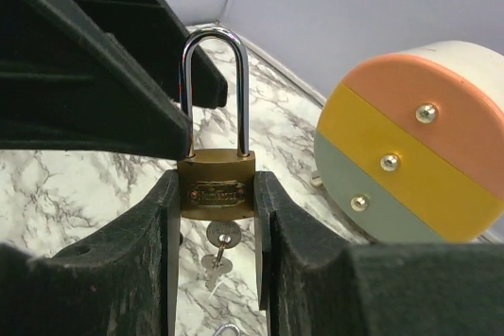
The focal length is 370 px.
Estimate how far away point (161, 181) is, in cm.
12.9
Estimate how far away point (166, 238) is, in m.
0.097
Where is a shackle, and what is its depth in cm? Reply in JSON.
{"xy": [209, 32], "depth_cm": 12.6}
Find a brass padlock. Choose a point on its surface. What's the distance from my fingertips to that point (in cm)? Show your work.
Where the fingertips would meet: at (220, 177), depth ≈ 14.9 cm
Brass padlock: at (215, 176), depth ≈ 14.0 cm
Forward = object depth - fingertip depth = 14.0 - 14.9 = -0.9 cm
Right of the fingertips ≈ -0.1 cm
Down from the fingertips ≈ -0.1 cm
Distance = √(forward² + right² + down²) = √((-0.9)² + (-0.1)² + (-0.1)²) = 0.9 cm
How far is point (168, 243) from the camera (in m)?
0.099
